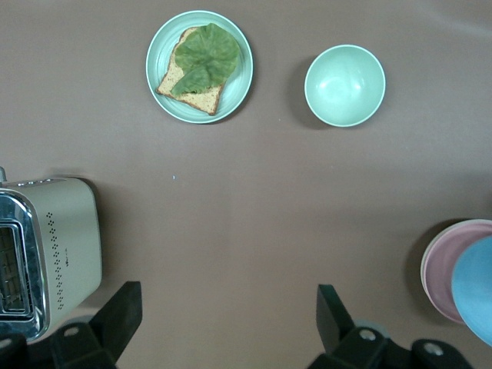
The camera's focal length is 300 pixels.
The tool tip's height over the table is 42.7 cm.
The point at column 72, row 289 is 11.1 cm above the table.
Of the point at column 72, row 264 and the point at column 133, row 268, the point at column 72, row 264 is higher.
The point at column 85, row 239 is 6.2 cm above the table.
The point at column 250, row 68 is 1.8 cm above the table.
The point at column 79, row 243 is 8.1 cm above the table.
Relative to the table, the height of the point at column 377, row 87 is 3.8 cm.
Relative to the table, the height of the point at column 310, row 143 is 0.0 cm.
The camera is 58.0 cm above the table.
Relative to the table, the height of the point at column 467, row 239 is 3.3 cm.
